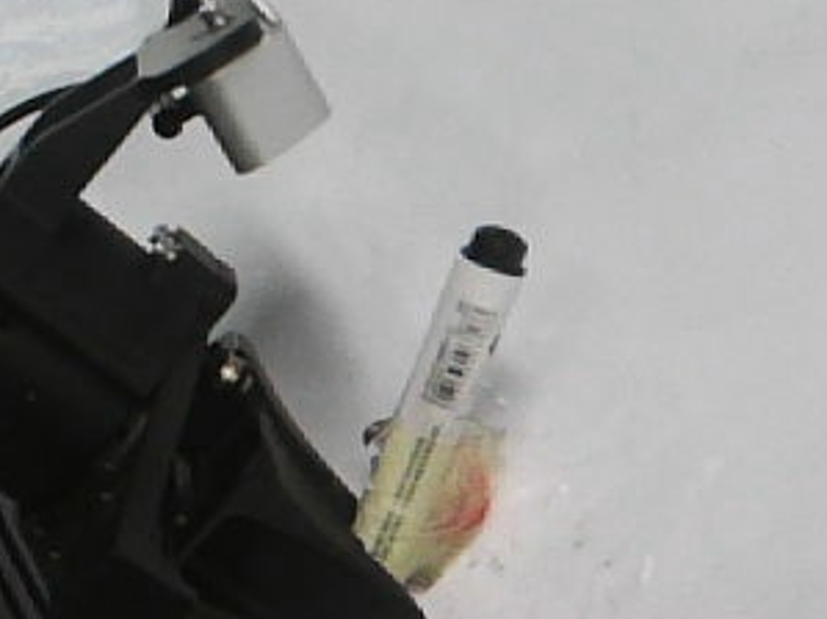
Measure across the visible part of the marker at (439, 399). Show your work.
True size: about 1.7 cm
Edges: (406, 387), (471, 411)
Apparent size = sqrt((471 - 406)^2 + (411 - 387)^2) = 69 px
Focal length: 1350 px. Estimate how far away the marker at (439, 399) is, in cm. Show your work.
Distance from the camera = focal length * true size / apparent size = 1350 * 1.7 / 69 = 33.3 cm
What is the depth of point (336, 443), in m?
0.380
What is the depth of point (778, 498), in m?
0.301
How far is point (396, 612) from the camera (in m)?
0.323
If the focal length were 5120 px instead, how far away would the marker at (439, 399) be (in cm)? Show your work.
Distance from the camera = focal length * true size / apparent size = 5120 * 1.7 / 69 = 126.1 cm
